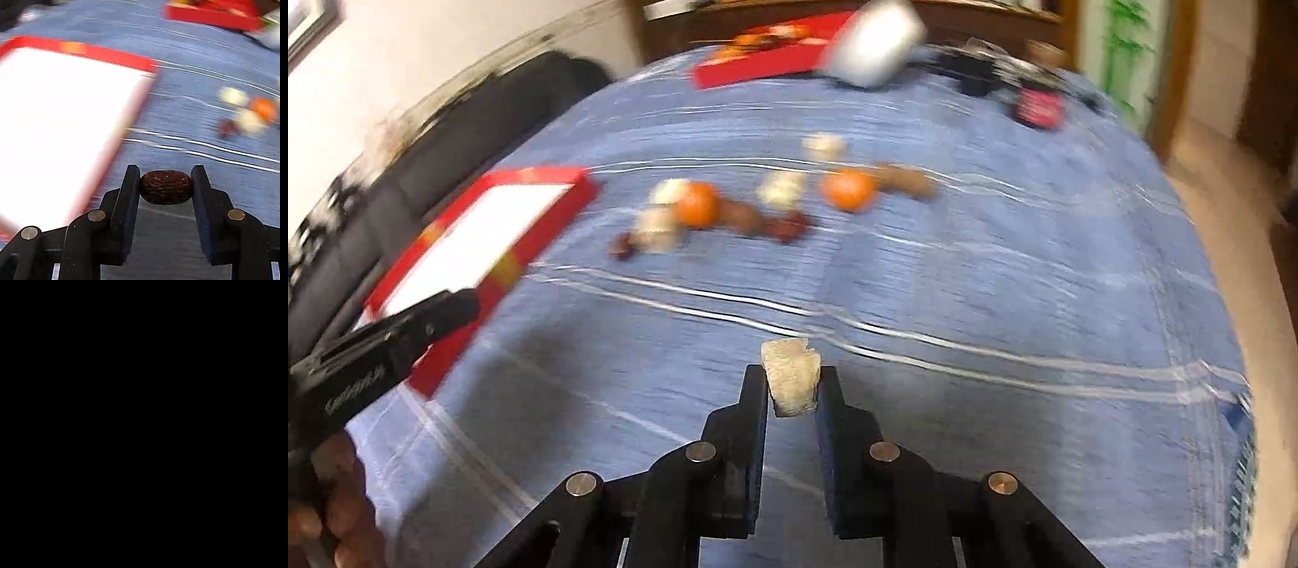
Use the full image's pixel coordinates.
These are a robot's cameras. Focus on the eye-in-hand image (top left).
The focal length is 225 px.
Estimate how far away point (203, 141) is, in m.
0.235
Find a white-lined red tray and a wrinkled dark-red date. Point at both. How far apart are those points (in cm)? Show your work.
White-lined red tray: pixel (28, 126), depth ≈ 21.1 cm
Wrinkled dark-red date: pixel (166, 187), depth ≈ 10.7 cm
Difference across the image ≈ 14.6 cm
Depth difference = 21.1 − 10.7 = 10.4 cm
Distance = √(difference across the image² + depth difference²) = √(14.6² + 10.4²) = 17.9 cm
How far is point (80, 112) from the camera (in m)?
0.239
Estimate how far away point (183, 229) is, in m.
0.162
